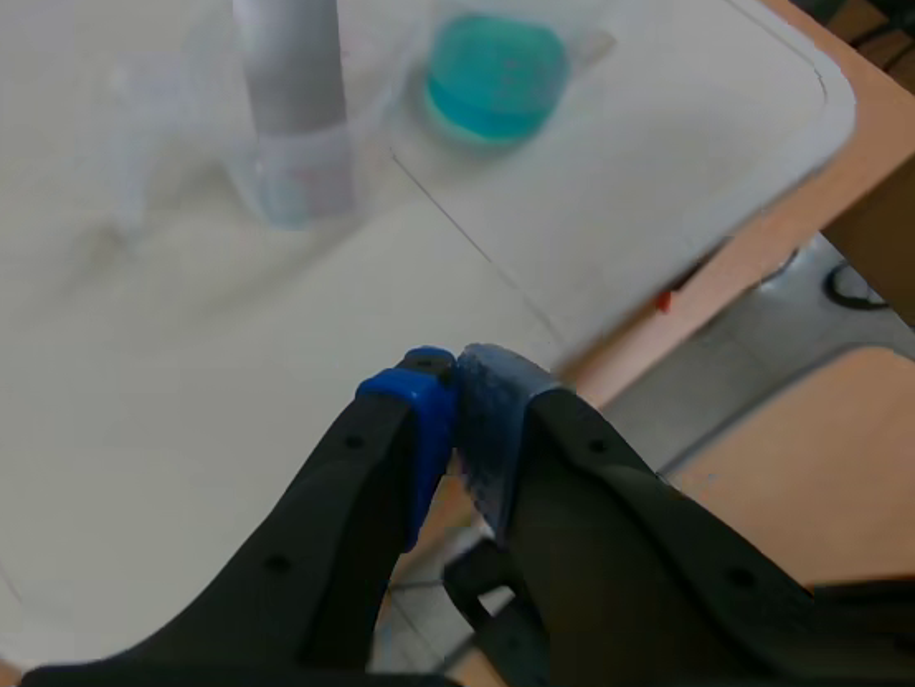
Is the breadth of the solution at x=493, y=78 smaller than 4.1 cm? No.
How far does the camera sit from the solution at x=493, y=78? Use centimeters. 32.6 cm.
